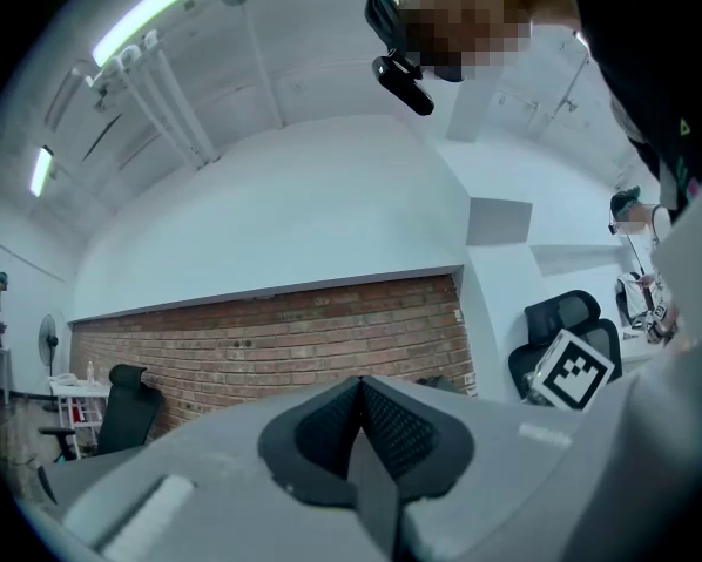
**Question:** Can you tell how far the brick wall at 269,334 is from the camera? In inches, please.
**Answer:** 31.1 inches

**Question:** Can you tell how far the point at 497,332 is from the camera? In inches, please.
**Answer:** 21.4 inches

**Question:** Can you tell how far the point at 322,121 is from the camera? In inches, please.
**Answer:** 51.3 inches

